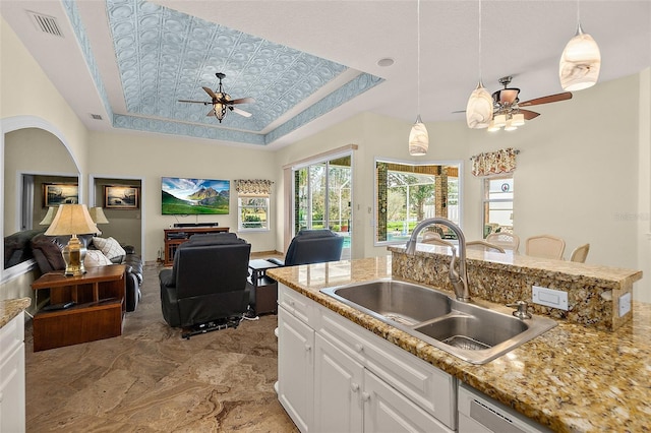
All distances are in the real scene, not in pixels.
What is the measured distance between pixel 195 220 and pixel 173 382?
5468 mm

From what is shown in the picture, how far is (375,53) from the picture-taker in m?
3.13

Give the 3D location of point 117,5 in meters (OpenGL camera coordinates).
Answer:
(-2.15, 2.18, -3.03)

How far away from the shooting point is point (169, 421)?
180cm

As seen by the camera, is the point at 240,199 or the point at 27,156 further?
the point at 240,199

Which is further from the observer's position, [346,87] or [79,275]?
[346,87]

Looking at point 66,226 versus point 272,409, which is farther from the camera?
point 66,226

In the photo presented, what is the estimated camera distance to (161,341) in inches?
111

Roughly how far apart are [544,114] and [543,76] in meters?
0.94

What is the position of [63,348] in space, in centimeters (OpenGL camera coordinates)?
(-241, -121, -269)

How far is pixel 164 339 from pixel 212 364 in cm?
77

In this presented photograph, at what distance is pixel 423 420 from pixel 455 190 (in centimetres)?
537

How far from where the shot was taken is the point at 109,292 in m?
3.23

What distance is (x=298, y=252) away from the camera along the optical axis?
11.4 feet

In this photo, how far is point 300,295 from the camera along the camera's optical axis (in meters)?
1.63

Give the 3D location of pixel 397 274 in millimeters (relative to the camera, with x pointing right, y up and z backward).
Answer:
(456, -372, -1864)

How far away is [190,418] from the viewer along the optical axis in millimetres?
1822

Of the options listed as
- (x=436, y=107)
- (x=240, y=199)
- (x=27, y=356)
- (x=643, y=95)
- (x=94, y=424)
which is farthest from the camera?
(x=240, y=199)

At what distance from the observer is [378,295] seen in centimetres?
173

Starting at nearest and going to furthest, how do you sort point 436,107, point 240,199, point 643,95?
point 643,95, point 436,107, point 240,199

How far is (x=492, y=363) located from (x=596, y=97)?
4.87m

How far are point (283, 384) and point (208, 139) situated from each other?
20.8 feet

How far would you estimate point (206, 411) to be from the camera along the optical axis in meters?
1.88
